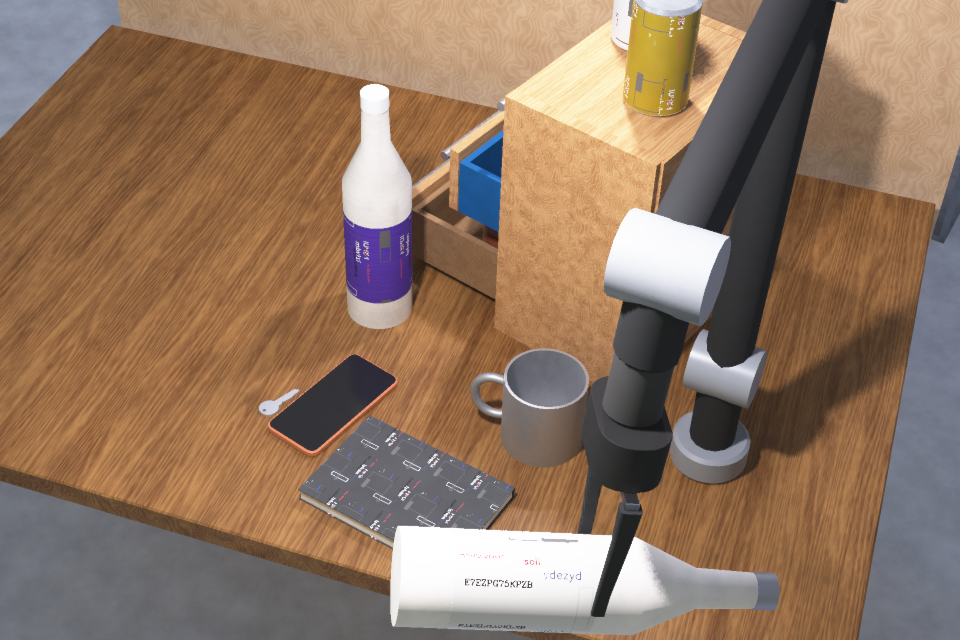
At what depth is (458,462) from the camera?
1.546m

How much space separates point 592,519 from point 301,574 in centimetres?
123.4

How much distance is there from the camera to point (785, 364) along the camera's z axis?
1689mm

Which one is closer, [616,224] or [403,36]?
[616,224]

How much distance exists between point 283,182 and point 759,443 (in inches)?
27.77

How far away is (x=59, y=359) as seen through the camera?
5.453 ft

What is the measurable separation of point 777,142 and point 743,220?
0.295 ft

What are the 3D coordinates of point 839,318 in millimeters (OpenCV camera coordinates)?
(423, -2, 1748)

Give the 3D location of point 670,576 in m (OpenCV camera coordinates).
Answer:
(0.146, 0.197, 1.141)

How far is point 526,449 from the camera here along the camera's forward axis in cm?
155.1

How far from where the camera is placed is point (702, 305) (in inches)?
37.98

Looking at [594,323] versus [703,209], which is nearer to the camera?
[703,209]

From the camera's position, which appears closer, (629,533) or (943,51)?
(629,533)

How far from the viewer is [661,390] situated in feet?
3.377

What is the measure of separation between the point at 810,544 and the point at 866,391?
239mm

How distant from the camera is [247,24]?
214.2cm

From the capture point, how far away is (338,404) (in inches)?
63.47
